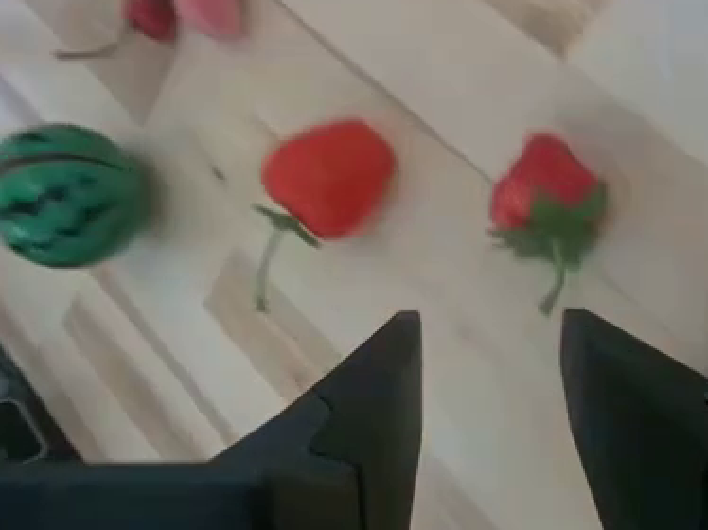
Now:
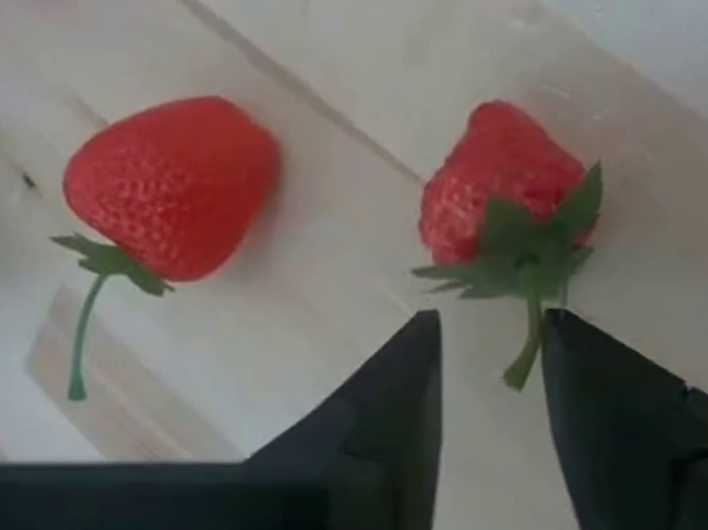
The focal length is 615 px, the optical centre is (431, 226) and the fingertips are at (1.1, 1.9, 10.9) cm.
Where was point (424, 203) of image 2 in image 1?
[493, 197]
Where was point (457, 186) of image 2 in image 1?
[515, 188]
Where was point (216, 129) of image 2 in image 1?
[356, 143]
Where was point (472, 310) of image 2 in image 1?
[519, 262]
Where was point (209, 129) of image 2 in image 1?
[351, 143]
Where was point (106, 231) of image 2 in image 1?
[285, 205]
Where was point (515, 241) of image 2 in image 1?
[551, 224]
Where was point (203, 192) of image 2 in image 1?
[346, 183]
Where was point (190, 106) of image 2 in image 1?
[340, 128]
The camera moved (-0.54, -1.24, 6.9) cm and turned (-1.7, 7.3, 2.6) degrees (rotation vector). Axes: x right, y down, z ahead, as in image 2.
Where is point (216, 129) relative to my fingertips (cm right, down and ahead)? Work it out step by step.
Same point in image 1: (356, 143)
Lens distortion: small
Corrected for the turn = (356, 143) rotated by (1.7, -7.3, -2.6) degrees = (270, 127)
Parallax in x = 270 − 216 = 54 px
Pixels from centre = 270 − 431 = -161 px
Depth = (focal length × move right − pixels from centre × move ahead) / parallax = (615 × (-0.54) − (-161) × 6.9) / 54 = (-332.1 − (-1110.9)) / 54 = 778.8 / 54 = 14.4 cm
Right of the camera = (x − centre x) × depth / focal length = (216 − 431) × 14.4 / 615 = -5.0 cm
Down from the camera = (y − centre y) × depth / focal length = (129 − 226) × 14.4 / 615 = -2.3 cm
Offset = (right, down, depth) − fingertips = (-5.0, -2.3, 14.4) − (1.1, 1.9, 10.9) = (-6.1, -4.2, 3.5) cm
Would the fingertips close on that exact spot? no
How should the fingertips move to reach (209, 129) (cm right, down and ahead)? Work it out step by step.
Same point in image 1: (351, 143)
Lens distortion: small
Corrected for the turn = (351, 143) rotated by (1.7, -7.3, -2.6) degrees = (265, 128)
Parallax in x = 265 − 209 = 56 px
Pixels from centre = 265 − 431 = -166 px
Depth = (focal length × move right − pixels from centre × move ahead) / parallax = (615 × (-0.54) − (-166) × 6.9) / 56 = (-332.1 − (-1145.4)) / 56 = 813.3 / 56 = 14.5 cm
Right of the camera = (x − centre x) × depth / focal length = (209 − 431) × 14.5 / 615 = -5.2 cm
Down from the camera = (y − centre y) × depth / focal length = (129 − 226) × 14.5 / 615 = -2.3 cm
Offset = (right, down, depth) − fingertips = (-5.2, -2.3, 14.5) − (1.1, 1.9, 10.9) = (-6.3, -4.2, 3.6) cm
Would the fingertips close on that exact spot? no
